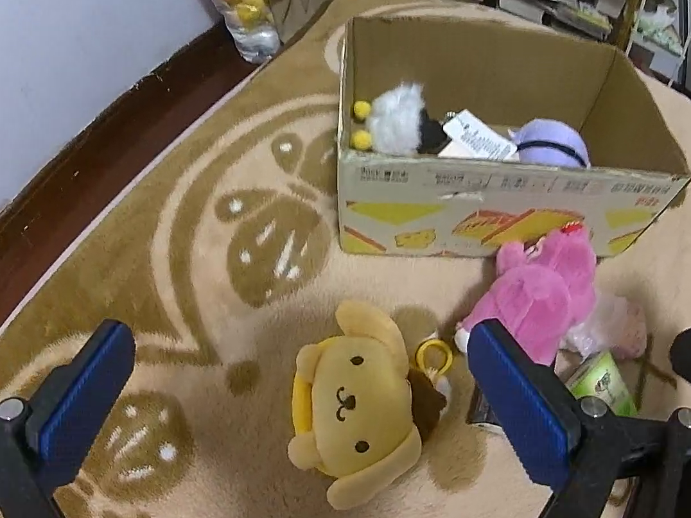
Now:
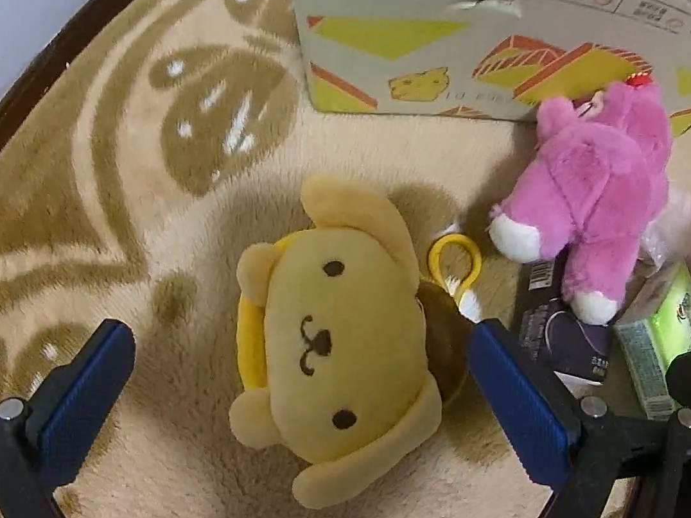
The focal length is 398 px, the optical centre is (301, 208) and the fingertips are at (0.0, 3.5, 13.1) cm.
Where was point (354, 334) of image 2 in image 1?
[369, 398]
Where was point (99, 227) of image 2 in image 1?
[176, 322]
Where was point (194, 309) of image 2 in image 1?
[258, 385]
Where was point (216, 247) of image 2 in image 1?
[271, 345]
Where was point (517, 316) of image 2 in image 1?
[476, 393]
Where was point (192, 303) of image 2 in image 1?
[256, 381]
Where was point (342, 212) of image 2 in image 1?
[362, 326]
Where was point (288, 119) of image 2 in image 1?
[323, 256]
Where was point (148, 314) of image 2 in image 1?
[222, 387]
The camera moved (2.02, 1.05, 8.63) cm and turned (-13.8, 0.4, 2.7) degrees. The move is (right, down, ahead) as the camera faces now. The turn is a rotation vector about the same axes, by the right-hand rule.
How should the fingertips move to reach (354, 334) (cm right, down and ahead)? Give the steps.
In image 1: (369, 398)
Lens distortion: too large to triangulate
Depth ≈ 11.1 cm
Right of the camera ≈ 1.5 cm
Down from the camera ≈ 3.7 cm
From the fingertips = (right, down, depth) − fingertips = (1.5, 3.7, 11.1) − (0.0, 3.5, 13.1) = (1.5, 0.2, -2.0) cm
Between the fingers? yes
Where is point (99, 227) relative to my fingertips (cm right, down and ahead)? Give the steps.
In image 1: (176, 322)
Lens distortion: too large to triangulate
Depth ≈ 19.6 cm
Right of the camera ≈ -11.0 cm
Down from the camera ≈ 1.0 cm
From the fingertips = (right, down, depth) − fingertips = (-11.0, 1.0, 19.6) − (0.0, 3.5, 13.1) = (-11.0, -2.5, 6.5) cm
Between the fingers? no
